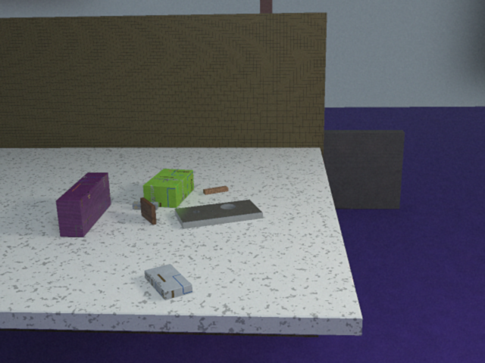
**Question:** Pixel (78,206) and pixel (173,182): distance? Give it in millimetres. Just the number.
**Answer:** 231

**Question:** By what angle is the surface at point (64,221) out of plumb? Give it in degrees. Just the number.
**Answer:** 0

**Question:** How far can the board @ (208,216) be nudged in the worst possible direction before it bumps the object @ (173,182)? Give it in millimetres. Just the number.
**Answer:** 35

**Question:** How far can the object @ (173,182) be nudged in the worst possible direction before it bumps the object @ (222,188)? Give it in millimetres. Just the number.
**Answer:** 27

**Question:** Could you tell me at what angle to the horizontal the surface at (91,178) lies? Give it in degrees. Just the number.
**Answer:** 0

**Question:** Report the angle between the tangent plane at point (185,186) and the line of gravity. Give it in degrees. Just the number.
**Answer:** 0

